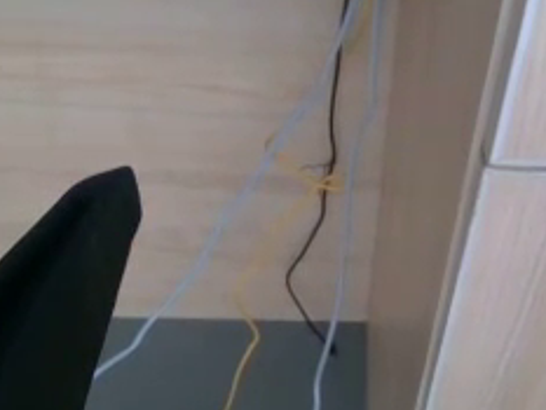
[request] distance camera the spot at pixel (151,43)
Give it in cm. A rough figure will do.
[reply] 86 cm.
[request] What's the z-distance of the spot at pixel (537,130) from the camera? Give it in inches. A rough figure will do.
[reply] 14 in.
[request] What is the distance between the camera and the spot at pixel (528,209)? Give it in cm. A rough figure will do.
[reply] 39 cm.
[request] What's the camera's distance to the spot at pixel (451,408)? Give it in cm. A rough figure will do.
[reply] 51 cm.
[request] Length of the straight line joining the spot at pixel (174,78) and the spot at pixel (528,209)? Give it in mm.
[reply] 575 mm.
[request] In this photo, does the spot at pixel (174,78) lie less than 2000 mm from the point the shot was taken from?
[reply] Yes.
